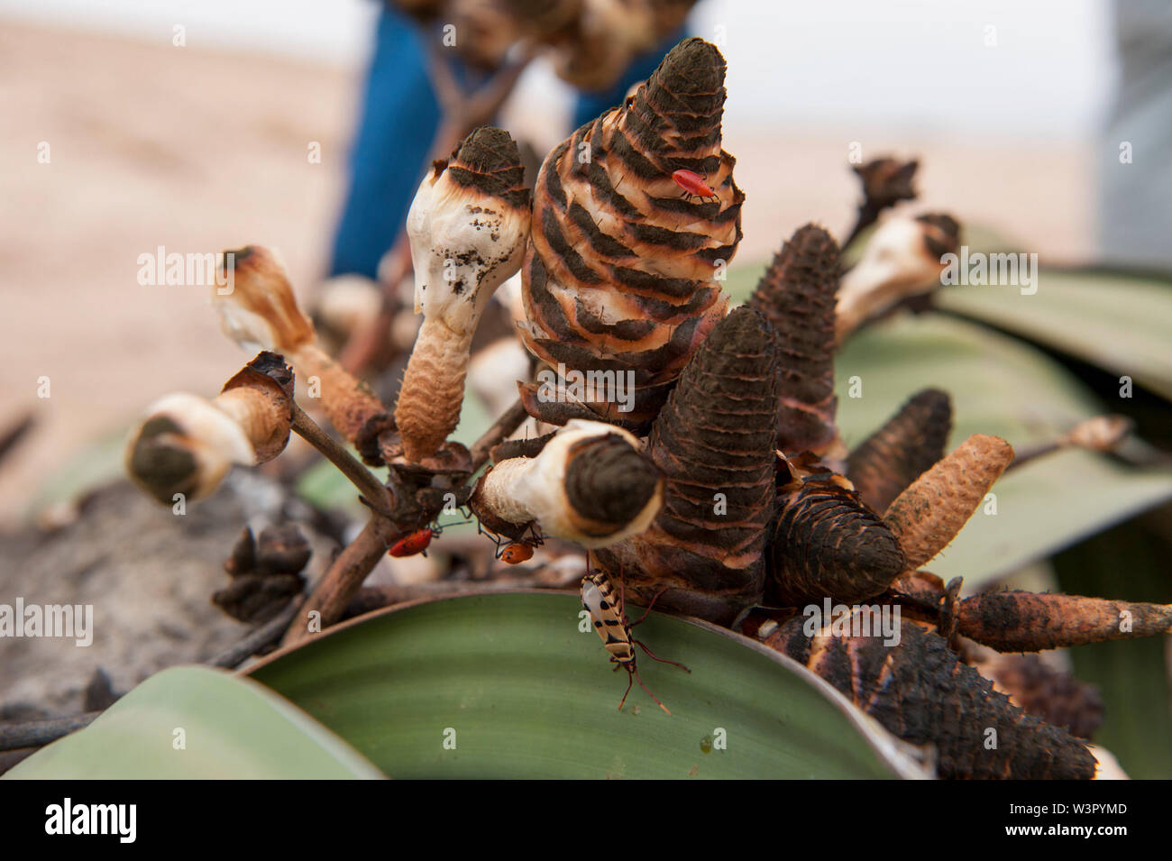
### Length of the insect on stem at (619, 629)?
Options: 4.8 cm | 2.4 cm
2.4 cm

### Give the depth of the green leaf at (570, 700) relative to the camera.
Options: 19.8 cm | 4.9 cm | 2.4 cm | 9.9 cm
19.8 cm

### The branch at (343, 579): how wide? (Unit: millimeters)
6 mm.

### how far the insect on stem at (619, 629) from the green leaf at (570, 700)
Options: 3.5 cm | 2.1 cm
2.1 cm

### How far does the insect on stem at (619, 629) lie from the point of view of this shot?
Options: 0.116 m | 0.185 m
0.185 m

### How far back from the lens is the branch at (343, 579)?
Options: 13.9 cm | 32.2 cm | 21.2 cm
21.2 cm

